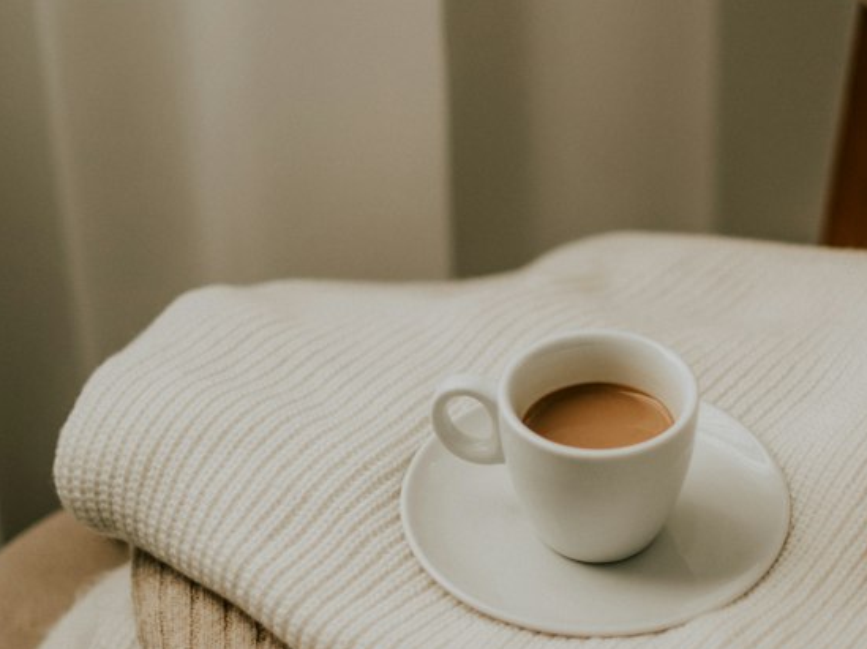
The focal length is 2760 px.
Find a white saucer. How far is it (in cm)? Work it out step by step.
Location: (616, 591)
Edges: (412, 548), (785, 534)
Size in pixels = √((785 - 412)² + (548 - 534)²) = 373 px
Physical size ≈ 12.6 cm
Depth = focal length · physical size / size in pixels = 2760 · 12.6 / 373 = 93.2 cm
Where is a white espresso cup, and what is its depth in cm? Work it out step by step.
Location: (578, 474)
Edges: (442, 379), (679, 488)
Size in pixels = √((679 - 442)² + (488 - 379)²) = 261 px
Physical size ≈ 8.6 cm
Depth = focal length · physical size / size in pixels = 2760 · 8.6 / 261 = 90.9 cm
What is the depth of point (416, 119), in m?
1.254
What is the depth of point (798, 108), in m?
1.450
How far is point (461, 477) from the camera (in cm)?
96.1
